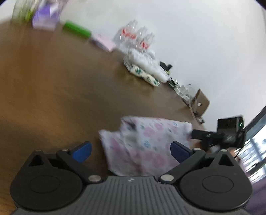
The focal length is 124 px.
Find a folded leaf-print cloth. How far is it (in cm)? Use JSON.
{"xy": [143, 74], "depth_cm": 52.5}
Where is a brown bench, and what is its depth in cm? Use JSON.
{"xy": [49, 92], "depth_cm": 17.2}
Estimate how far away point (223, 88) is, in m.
1.22
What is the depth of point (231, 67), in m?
1.00
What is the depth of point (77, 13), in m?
0.47
